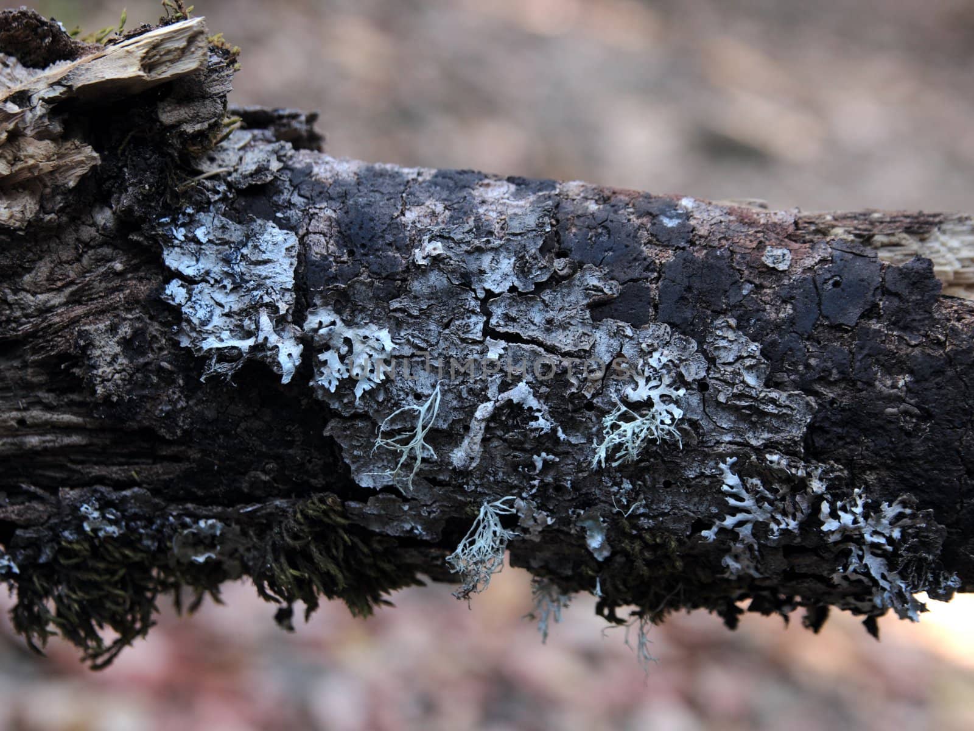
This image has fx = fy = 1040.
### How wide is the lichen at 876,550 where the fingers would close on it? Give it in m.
0.020 m

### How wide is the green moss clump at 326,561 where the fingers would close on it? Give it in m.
0.027 m

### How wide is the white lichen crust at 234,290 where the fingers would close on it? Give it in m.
0.019 m

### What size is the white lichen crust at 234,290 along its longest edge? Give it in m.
0.030 m

